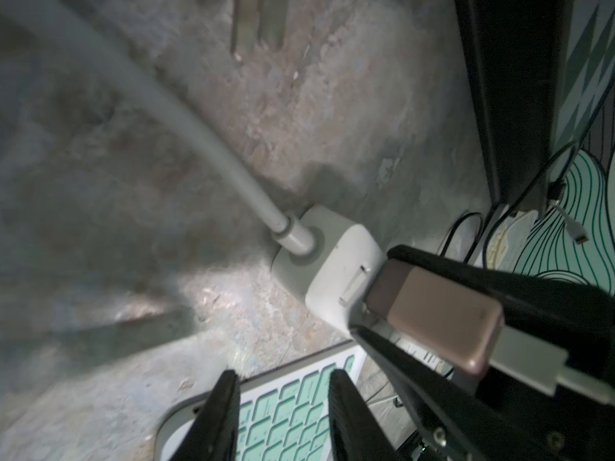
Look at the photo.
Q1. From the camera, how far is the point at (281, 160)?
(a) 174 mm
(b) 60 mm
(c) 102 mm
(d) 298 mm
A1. c

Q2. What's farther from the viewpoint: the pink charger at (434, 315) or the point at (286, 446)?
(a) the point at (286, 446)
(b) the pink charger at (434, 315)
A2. a

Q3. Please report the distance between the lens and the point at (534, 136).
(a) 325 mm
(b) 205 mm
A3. b

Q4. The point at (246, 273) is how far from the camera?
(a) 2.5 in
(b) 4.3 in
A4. b

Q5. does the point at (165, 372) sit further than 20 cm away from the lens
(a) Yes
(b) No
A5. b

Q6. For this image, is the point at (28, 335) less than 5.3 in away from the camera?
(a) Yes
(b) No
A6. a

